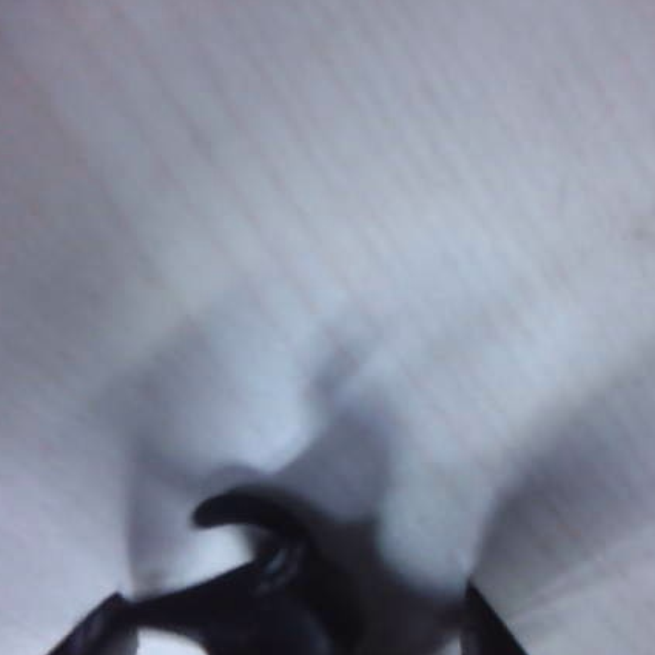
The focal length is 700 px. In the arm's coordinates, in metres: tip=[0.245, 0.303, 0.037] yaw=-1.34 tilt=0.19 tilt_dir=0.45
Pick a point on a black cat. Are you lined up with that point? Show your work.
Black cat: at (270, 604)
Spot straight below the gripper: (303, 591)
Offset right in the picture ≈ -0.004 m
Offset up in the picture ≈ -0.001 m
Picture right, in the arm's axes = (cos(yaw), sin(yaw)) = (cos(-1.34), sin(-1.34)) = (0.229, -0.973)
Picture up, in the arm's axes = (-sin(yaw), cos(yaw)) = (0.973, 0.229)
Move = offset right * picture right + offset up * picture up = -0.004 * (0.229, -0.973) + (-0.001) * (0.973, 0.229) = (-0.002, 0.004) m
New position = tip + move = (0.245, 0.303) + (-0.002, 0.004) = (0.243, 0.307) m
Distance to move = sqrt((-0.002)^2 + 0.004^2) = 0.004 m
Lined up (within 0.02 m)? 0.004 < 0.02, so yes
